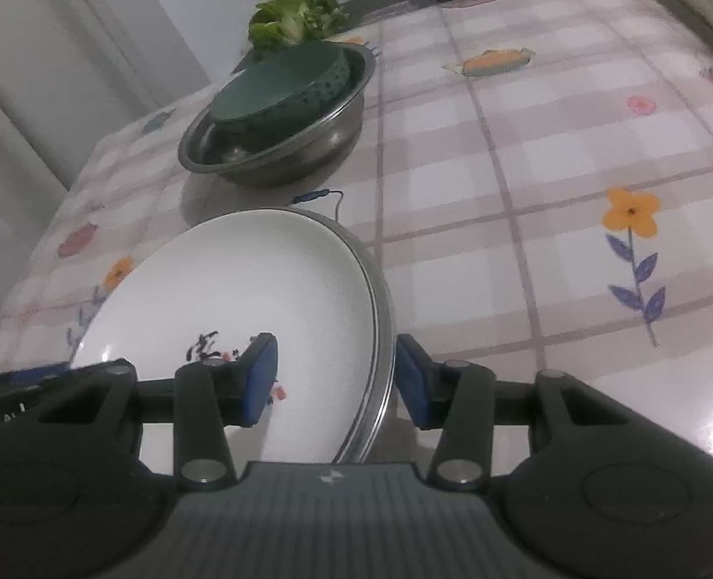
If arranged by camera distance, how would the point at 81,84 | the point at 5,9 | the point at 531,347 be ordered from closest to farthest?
the point at 531,347 → the point at 5,9 → the point at 81,84

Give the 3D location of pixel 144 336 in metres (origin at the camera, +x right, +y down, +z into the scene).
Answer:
(-0.107, 0.026, 0.204)

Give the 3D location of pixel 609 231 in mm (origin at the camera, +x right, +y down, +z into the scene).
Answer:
(123, -25, 184)

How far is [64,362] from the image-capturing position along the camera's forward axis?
0.28 metres

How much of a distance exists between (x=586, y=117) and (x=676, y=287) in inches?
5.25

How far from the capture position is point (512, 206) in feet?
0.71

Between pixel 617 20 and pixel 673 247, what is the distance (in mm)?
267

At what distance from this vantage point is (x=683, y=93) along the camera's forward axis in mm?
209

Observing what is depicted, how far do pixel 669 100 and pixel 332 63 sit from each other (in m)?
0.24

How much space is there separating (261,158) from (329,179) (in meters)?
0.05

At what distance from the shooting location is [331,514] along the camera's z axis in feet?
0.17

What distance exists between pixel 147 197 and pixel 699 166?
447mm

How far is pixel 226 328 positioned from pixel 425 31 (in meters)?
0.36

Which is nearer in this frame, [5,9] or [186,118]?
[186,118]

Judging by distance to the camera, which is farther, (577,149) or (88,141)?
(88,141)

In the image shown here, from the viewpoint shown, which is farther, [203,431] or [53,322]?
[53,322]

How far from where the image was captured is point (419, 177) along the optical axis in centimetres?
25.6

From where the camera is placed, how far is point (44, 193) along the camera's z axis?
1116mm

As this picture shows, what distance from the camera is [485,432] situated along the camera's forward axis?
0.07 metres

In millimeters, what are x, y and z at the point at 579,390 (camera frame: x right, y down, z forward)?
(46, 22, 81)

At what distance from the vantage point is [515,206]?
0.22 metres

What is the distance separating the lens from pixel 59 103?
3.789 feet

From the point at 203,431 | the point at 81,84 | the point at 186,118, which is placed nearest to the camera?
the point at 203,431
